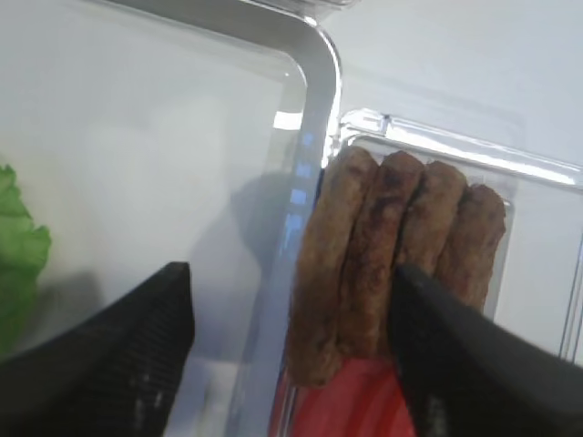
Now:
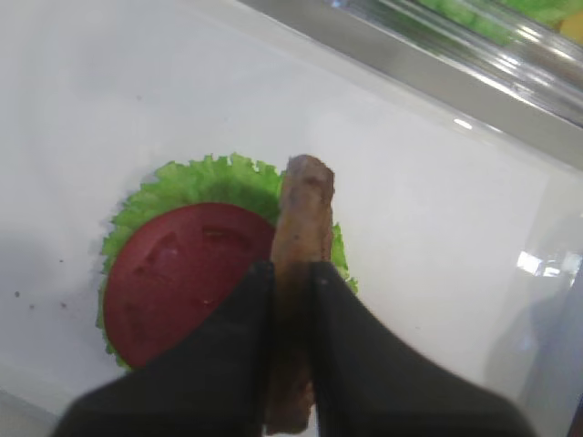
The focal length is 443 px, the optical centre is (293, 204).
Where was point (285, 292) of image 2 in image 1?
moved
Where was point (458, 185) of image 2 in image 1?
[139, 94]
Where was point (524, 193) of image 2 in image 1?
[219, 89]
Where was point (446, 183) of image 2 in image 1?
[124, 94]
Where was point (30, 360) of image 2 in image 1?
out of view
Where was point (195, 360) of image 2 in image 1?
on the gripper
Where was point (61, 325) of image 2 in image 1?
out of view
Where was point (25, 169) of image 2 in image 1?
out of view
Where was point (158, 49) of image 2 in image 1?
out of view
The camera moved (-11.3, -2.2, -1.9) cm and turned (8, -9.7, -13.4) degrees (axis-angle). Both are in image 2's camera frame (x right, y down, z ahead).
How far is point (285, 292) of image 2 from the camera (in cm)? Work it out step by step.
Same point in image 1: it moved, so can't triangulate
Depth ≈ 12.1 cm
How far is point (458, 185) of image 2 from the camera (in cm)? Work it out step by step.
Same point in image 1: (139, 94)
Lens distortion: small
Without the rotation = (139, 94) rotated by (-8, 9.7, 13.4) degrees = (242, 138)
Shift in x = 242 - 458 = -216 px
Pixels from centre = 242 - 293 = -51 px
Depth = (focal length * move right - pixels from centre * move ahead) / shift = (443 * (-11.3) - (-51) * (-1.9)) / (-216) = (-5005.9 - 96.9) / (-216) = -5102.8 / (-216) = 23.6 cm
